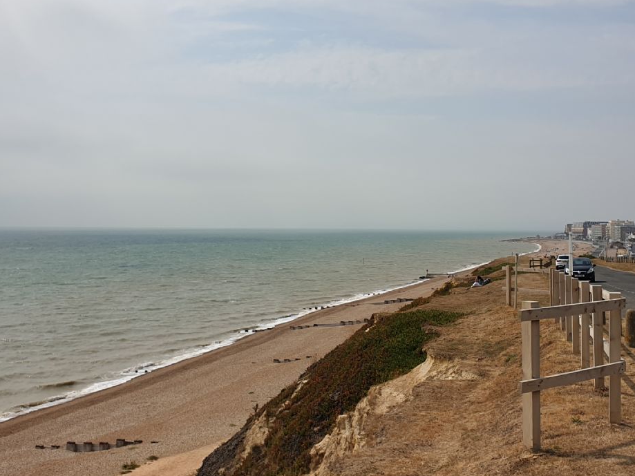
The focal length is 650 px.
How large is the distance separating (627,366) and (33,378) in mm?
33227

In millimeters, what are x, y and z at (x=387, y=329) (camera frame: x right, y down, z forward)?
(1936, 2468, 17414)

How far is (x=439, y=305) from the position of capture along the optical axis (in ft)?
73.0

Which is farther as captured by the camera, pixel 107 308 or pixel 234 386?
pixel 107 308

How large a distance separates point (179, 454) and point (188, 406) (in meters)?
6.16

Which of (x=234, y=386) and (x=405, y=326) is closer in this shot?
(x=405, y=326)

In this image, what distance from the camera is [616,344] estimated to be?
867 cm

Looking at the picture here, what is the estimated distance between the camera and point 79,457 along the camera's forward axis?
82.1 feet

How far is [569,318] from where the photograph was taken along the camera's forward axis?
13.1 meters

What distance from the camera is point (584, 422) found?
8430 mm

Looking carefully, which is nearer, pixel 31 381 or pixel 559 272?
pixel 559 272

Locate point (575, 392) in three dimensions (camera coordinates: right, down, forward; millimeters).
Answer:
(4047, 2439, 9873)

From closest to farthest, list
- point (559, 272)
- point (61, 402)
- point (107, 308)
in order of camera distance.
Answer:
point (559, 272) < point (61, 402) < point (107, 308)

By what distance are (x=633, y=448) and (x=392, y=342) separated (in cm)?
893

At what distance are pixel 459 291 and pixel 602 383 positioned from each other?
18759 millimetres

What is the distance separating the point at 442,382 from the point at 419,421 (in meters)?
2.13

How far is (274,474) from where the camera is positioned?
1248 cm

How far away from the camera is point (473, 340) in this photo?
50.3 ft

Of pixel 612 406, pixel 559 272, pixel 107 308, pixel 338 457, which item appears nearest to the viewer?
pixel 612 406

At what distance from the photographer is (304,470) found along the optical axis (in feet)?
39.2

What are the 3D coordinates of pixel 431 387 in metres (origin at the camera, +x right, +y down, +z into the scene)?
(2.22, 2.88, 12.39)

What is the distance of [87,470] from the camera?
2383 cm

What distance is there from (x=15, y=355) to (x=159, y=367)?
34.1ft
